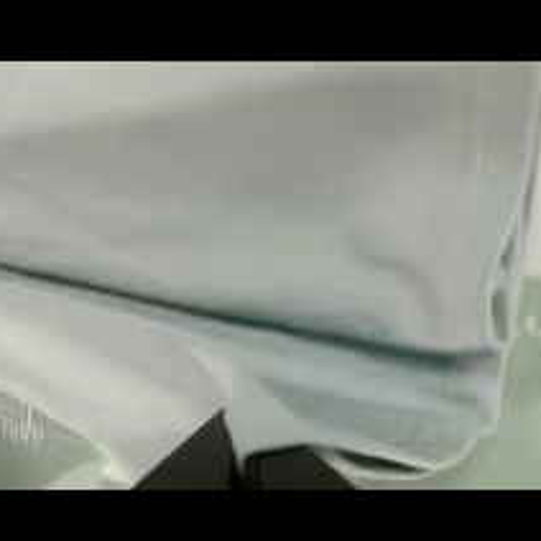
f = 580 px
- Point (243, 427) is how far from the camera (millimetres)?
= 182
- Estimate the distance from the camera to point (506, 164). Use millimetres.
= 223
- Looking at this photo, what's the depth of point (266, 424) (millimetres)?
= 174
- For the log: distance between point (243, 427) and point (225, 437) (millimetres)?
= 22
- which one is more distant point (225, 437) or point (496, 159)
= point (496, 159)
- How do point (230, 458) and point (447, 118) compare, which is closer to the camera?
= point (230, 458)
